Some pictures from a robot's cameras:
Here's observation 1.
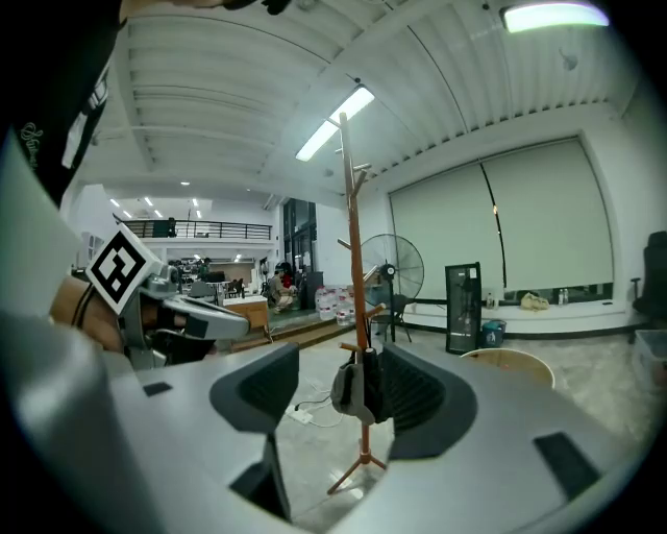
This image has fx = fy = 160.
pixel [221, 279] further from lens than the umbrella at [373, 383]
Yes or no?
yes
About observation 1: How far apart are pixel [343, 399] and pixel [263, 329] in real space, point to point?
2.36 m
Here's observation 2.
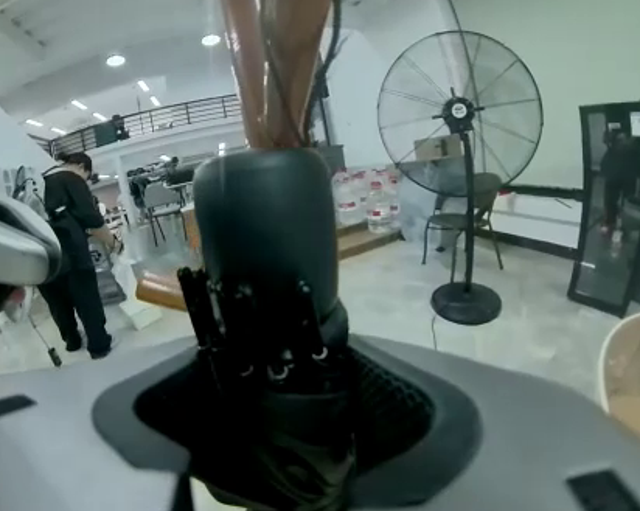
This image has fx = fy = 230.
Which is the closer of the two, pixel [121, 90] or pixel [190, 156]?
pixel [121, 90]
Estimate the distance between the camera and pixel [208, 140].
6.88 m
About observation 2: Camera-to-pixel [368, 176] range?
2.54 m
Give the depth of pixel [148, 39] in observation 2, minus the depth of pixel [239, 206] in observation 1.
-5.40 m
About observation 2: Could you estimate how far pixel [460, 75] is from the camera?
0.83 m
